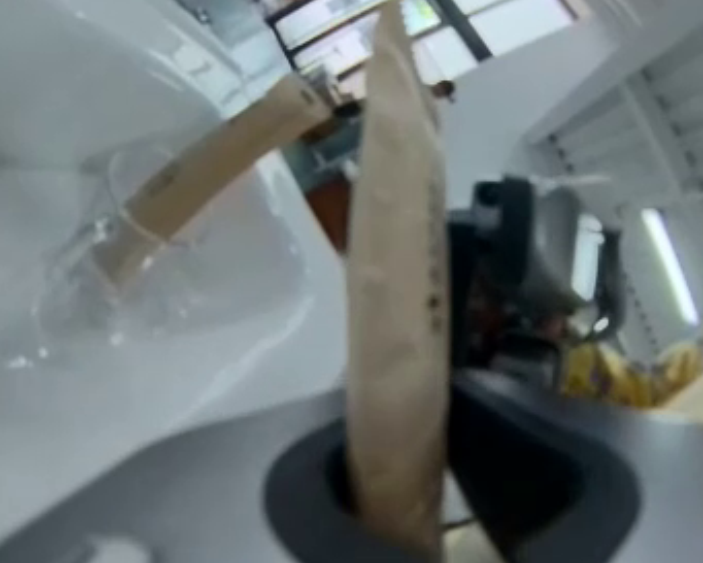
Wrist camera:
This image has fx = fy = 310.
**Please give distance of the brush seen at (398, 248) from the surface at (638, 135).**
Approximately 2870 mm.

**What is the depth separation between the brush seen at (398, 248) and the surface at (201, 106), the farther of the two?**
Approximately 198 mm.

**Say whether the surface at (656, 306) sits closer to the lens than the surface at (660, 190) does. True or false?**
False.

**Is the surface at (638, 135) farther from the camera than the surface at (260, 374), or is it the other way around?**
The surface at (638, 135).

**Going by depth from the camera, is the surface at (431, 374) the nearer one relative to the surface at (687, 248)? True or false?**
True.

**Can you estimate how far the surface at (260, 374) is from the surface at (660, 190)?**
Approximately 3009 mm.

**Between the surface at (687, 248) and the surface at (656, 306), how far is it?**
Approximately 1417 mm.

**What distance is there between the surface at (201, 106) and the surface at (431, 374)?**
Approximately 324 mm.

